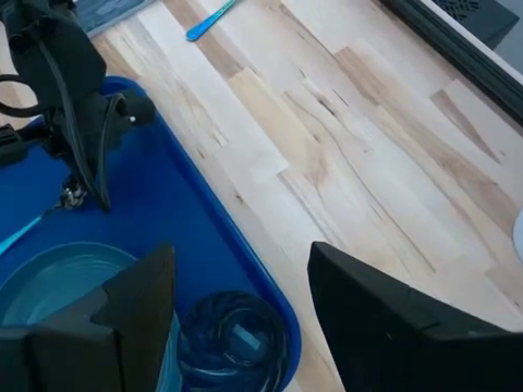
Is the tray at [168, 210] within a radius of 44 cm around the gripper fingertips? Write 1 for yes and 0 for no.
1
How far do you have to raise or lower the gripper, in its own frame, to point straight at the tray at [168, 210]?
down 11.2 cm
